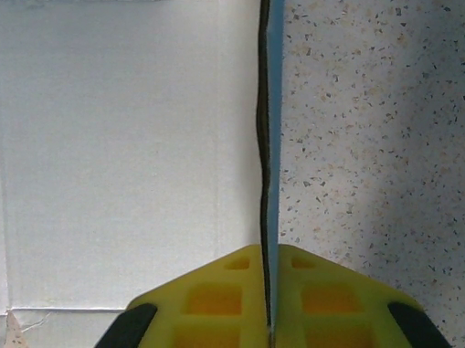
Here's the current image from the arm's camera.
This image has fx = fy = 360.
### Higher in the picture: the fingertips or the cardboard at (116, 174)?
the cardboard at (116, 174)

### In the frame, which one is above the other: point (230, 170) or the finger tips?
point (230, 170)

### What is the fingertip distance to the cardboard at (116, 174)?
15.3 cm

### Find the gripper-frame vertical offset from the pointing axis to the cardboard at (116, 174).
down: 4.6 cm

